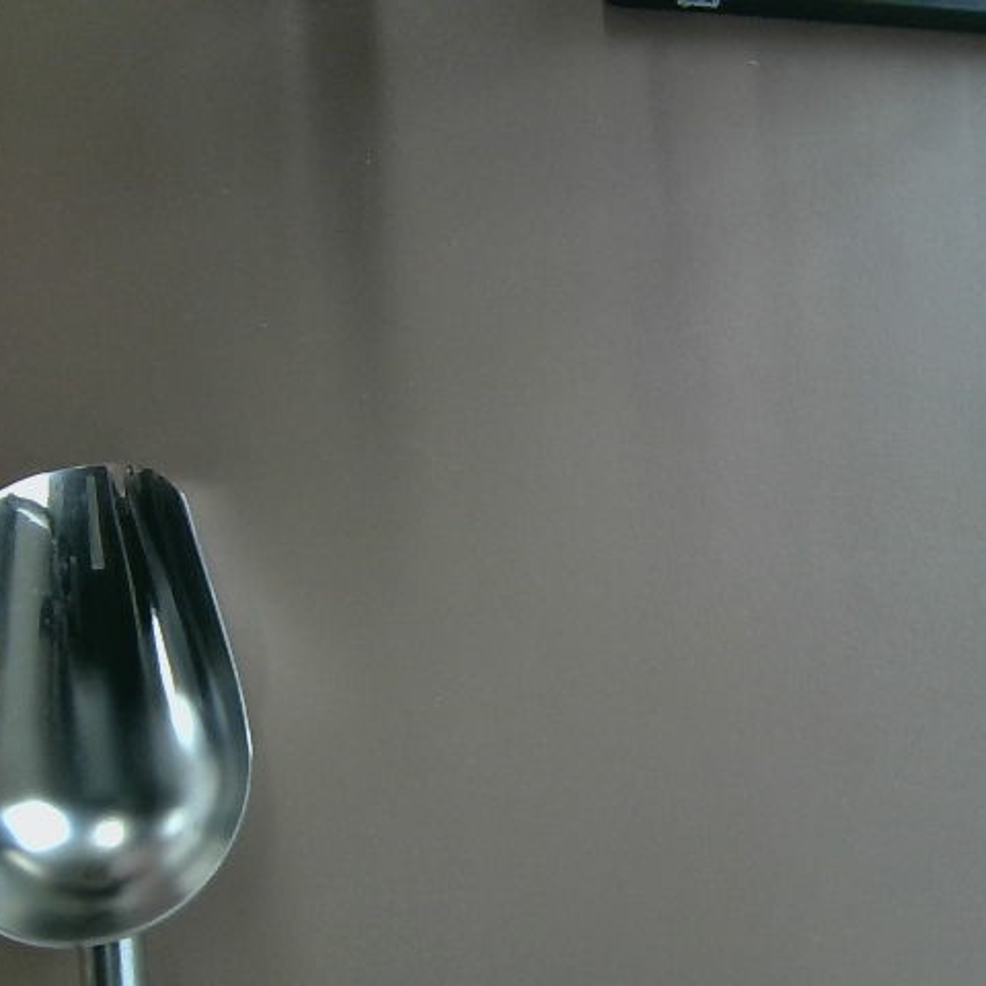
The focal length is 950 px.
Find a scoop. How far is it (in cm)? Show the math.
Location: (87, 754)
Endpoints: (66, 945), (119, 467)
Span in pixels = sqrt((119 - 66)**2 + (945 - 467)**2) = 481 px
True span ~ 14.7 cm
Distance from the camera = focal length * true span / span in pixels = 950 * 14.7 / 481 = 29.0 cm
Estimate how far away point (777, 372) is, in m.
0.359
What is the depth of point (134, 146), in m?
0.326
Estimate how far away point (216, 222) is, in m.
0.330
